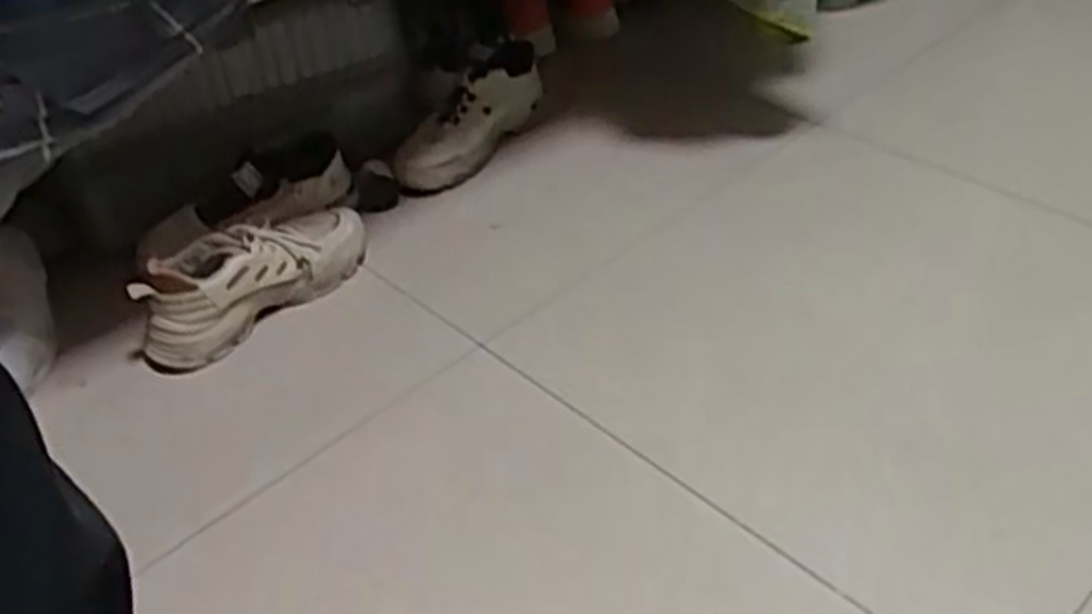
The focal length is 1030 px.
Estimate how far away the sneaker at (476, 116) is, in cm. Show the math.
Opposite edges: (534, 49), (407, 192)
Actual size across the line of sight: about 25.8 cm
Apparent size = sqrt((534 - 407)^2 + (192 - 49)^2) = 191 px
Distance = focal length * actual size / apparent size = 1030 * 25.8 / 191 = 139.1 cm
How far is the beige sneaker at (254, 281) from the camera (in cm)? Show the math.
Opposite edges: (145, 329), (365, 228)
Actual size across the line of sight: about 27.4 cm
Apparent size = sqrt((365 - 145)^2 + (329 - 228)^2) = 242 px
Distance = focal length * actual size / apparent size = 1030 * 27.4 / 242 = 116.6 cm
